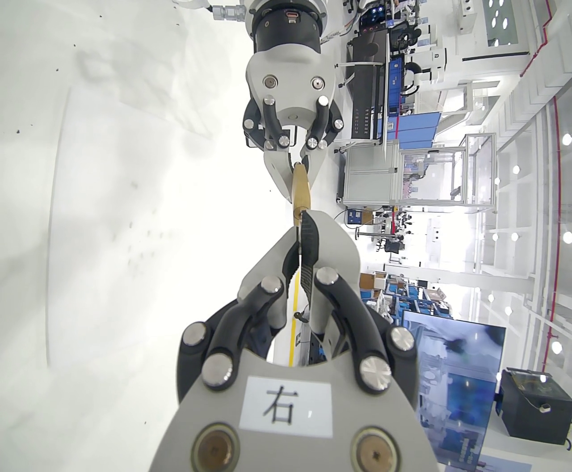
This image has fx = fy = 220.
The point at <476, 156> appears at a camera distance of 104.6 in.
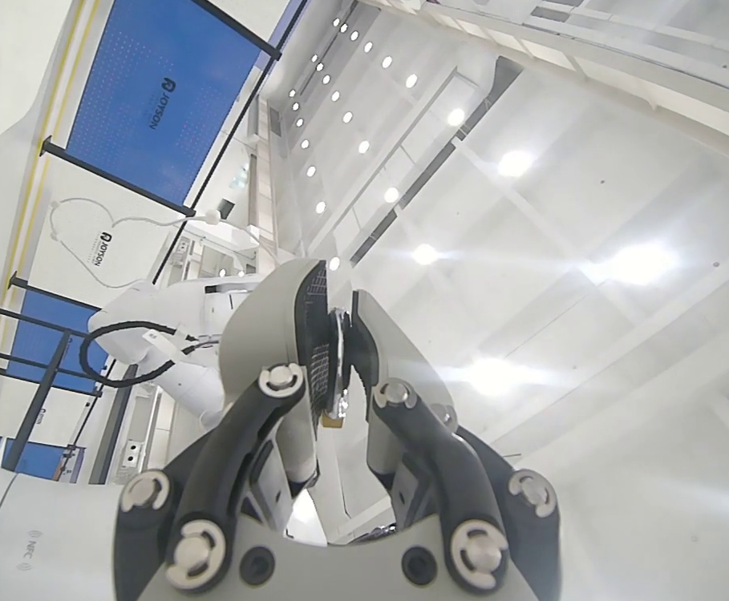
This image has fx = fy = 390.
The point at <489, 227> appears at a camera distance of 312.1 in.
